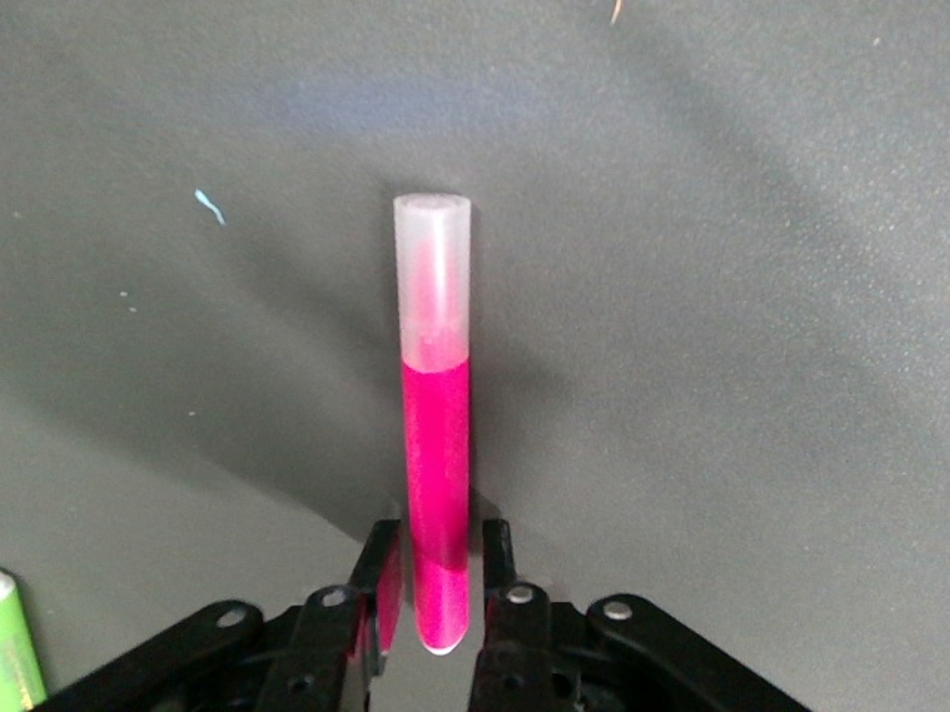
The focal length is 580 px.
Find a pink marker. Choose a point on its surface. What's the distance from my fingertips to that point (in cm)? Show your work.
Where the fingertips would meet: pixel (443, 579), depth ≈ 16.4 cm
Pink marker: pixel (434, 233), depth ≈ 10.8 cm
Ahead = object depth - fingertip depth = 10.8 - 16.4 = -5.6 cm
Right of the fingertips ≈ 0.2 cm
Down from the fingertips ≈ -8.6 cm
Total distance = √(ahead² + right² + down²) = √((-5.6)² + 0.2² + (-8.6)²) = 10.3 cm
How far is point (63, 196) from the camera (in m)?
0.130
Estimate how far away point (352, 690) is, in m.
0.097
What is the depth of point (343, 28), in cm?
10.9
